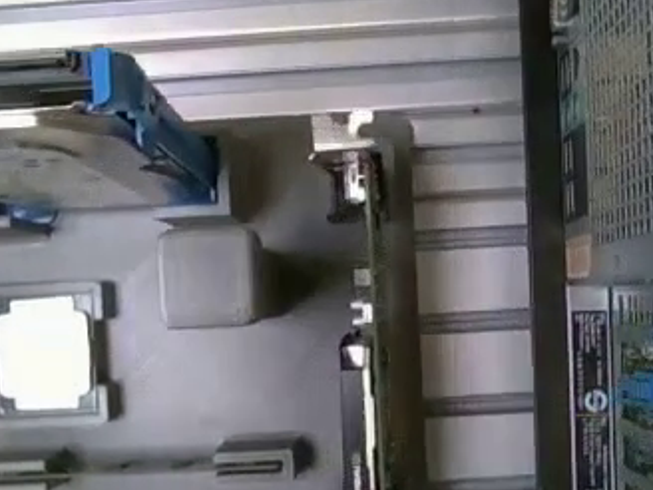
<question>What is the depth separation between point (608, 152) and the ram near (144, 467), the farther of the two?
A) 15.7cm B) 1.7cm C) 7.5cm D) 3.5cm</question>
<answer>C</answer>
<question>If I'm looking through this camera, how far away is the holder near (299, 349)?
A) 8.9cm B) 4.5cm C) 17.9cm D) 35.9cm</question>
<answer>D</answer>
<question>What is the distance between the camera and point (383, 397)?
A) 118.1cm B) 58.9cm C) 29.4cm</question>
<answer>C</answer>
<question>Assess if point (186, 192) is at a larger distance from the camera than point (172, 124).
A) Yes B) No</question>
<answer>A</answer>
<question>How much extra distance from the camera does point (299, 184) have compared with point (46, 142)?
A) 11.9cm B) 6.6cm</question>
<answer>A</answer>
